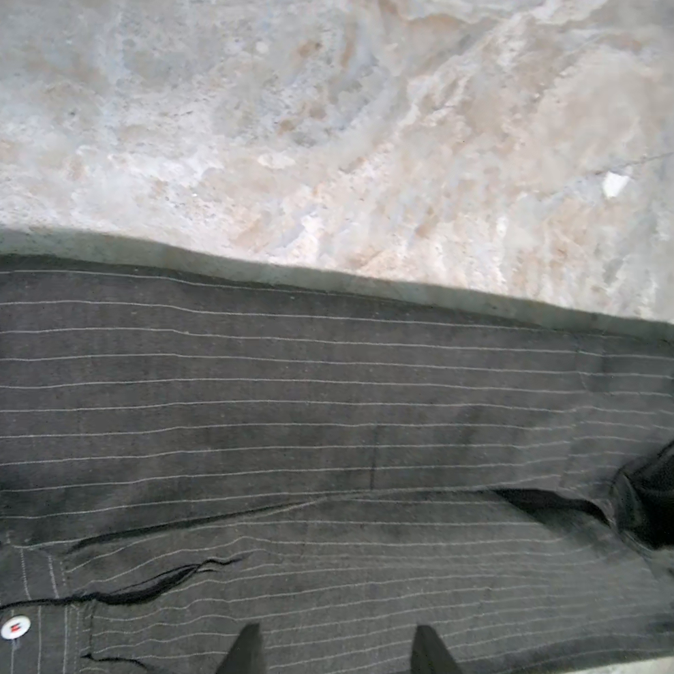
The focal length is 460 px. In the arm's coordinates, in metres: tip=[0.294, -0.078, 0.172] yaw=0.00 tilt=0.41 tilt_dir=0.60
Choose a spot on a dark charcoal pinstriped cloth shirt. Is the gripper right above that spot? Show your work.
Dark charcoal pinstriped cloth shirt: at (329, 423)
Spot straight below the gripper: (231, 415)
Offset right in the image ≈ 0.052 m
Offset up in the image ≈ -0.010 m
Image right, in the arm's axes = (cos(yaw), sin(yaw)) = (cos(0.00), sin(0.00)) = (1.000, 0.000)
Image up, in the arm's axes = (-sin(yaw), cos(yaw)) = (0.000, 1.000)
Move = offset right × image right + offset up × image up = 0.052 × (1.000, 0.000) + (-0.010) × (0.000, 1.000) = (0.052, -0.010) m
Target = tip + move = (0.294, -0.078) + (0.052, -0.010) = (0.346, -0.088) m
Distance to move = √(0.052² + (-0.010)²) = 0.053 m
Lined up (within 0.02 m)? 0.053 ≥ 0.02, so no
